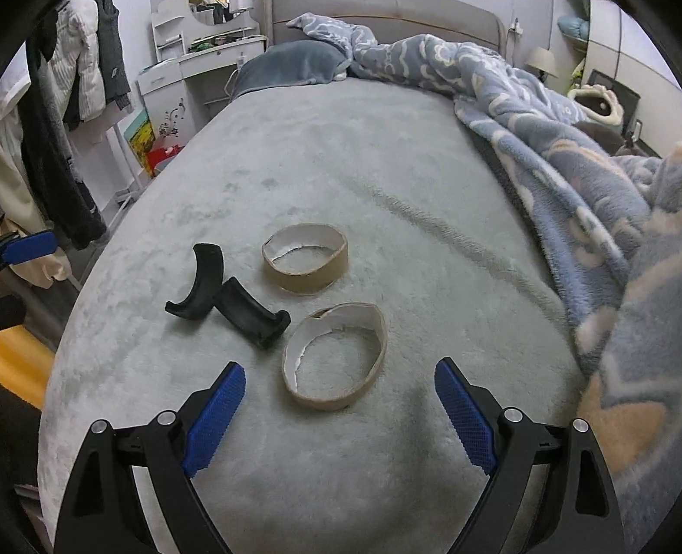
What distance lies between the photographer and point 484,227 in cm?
20.6

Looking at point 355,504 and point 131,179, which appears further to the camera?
point 131,179

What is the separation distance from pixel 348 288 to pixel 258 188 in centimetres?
15.1

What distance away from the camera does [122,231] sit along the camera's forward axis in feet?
0.749

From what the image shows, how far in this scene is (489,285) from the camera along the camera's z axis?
165mm

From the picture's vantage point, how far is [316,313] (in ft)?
0.419

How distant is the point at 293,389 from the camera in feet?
0.365

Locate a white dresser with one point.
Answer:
[188, 69]

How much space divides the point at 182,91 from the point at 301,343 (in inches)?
66.47

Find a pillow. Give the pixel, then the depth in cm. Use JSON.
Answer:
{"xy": [292, 67], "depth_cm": 69.3}

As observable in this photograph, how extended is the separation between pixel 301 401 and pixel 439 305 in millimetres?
98

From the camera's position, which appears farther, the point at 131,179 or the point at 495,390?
the point at 131,179

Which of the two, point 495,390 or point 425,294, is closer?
point 495,390

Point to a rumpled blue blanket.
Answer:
(557, 169)

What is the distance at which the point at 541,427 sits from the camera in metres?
0.056

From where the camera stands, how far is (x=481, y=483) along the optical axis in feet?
0.280

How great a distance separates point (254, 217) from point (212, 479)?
19.3 cm

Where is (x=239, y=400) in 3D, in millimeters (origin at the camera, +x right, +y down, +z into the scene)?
(-45, 55, 104)

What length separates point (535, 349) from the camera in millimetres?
130

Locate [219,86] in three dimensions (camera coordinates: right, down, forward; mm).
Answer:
(-768, -1225, 1242)
